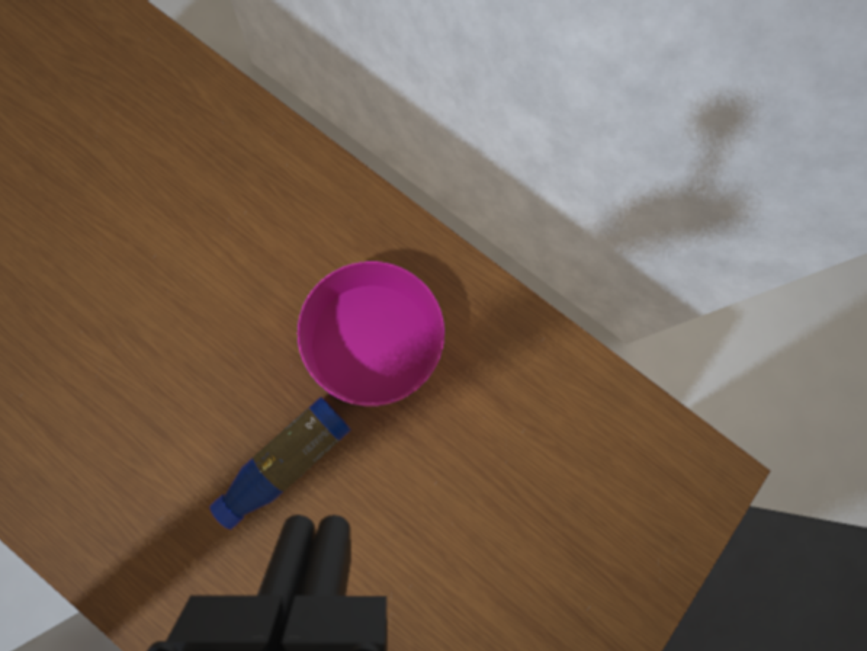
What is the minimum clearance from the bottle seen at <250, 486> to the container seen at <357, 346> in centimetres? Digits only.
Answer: 0.8
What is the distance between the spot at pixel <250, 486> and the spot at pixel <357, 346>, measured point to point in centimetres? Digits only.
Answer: 16.9
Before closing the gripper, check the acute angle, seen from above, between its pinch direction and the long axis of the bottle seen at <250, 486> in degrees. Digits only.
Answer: 43
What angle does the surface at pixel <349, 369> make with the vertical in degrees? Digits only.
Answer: 90
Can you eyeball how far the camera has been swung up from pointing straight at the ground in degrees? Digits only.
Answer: 15
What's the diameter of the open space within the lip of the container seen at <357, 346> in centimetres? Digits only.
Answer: 13.4
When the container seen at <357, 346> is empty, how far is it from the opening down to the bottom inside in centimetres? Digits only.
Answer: 5.5
